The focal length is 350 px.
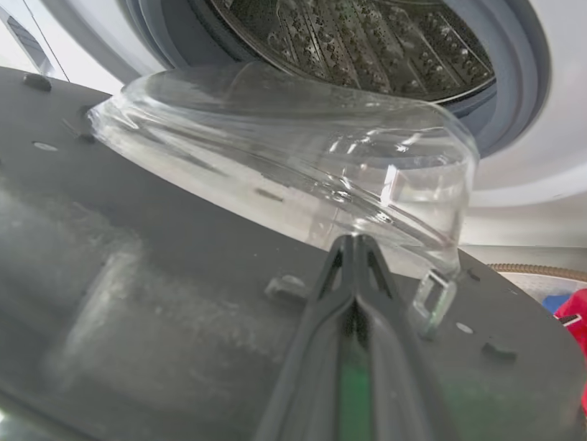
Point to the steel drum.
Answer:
[351,34]

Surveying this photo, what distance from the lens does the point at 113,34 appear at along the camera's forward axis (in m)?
0.34

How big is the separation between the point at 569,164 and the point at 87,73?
47.4 centimetres

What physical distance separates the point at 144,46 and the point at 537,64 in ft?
1.07

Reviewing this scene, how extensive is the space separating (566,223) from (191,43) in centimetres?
44.1

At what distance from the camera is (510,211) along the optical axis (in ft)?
1.26

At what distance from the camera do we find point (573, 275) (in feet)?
1.20

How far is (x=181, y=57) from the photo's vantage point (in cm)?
34.4

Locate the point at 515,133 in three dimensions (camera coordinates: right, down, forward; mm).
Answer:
(179, -71, 266)

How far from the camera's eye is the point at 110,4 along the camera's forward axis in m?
0.29

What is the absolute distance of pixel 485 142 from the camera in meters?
0.29

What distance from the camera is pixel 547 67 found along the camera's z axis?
0.19 metres

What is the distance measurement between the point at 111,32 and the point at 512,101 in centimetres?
34.2

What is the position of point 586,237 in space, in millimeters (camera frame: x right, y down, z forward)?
(362, 21, 389)

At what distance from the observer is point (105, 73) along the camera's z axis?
1.280 feet
